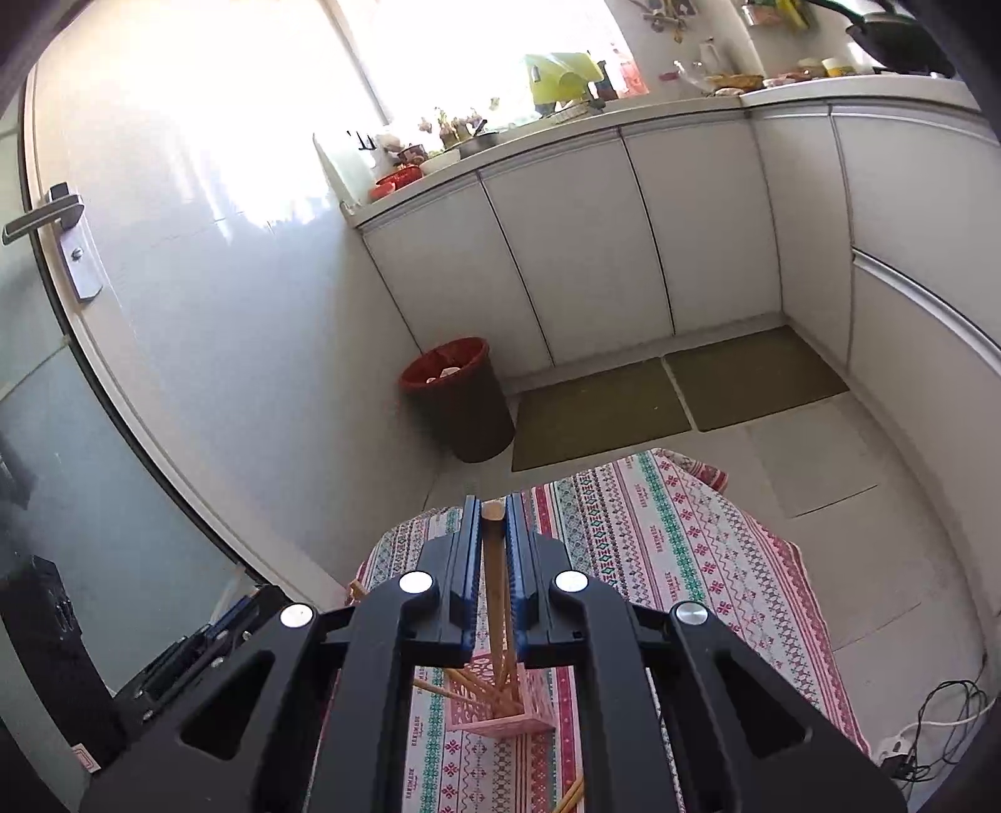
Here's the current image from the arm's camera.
Please estimate how far the basket located at (460,715) lies from the red-rimmed bin located at (463,404). Report lengths in centimeters. Answer: 82.2cm.
Judging by the image, how wide do you think the red-rimmed bin located at (463,404) is? Report lengths in centimeters. Answer: 23.2cm.
Need the red-rimmed bin located at (463,404)'s length. Report lengths in centimeters. Answer: 37.0cm.
How far is the basket located at (460,715) from me, looking through this camera? Report lengths in centimeters. Answer: 26.4cm.
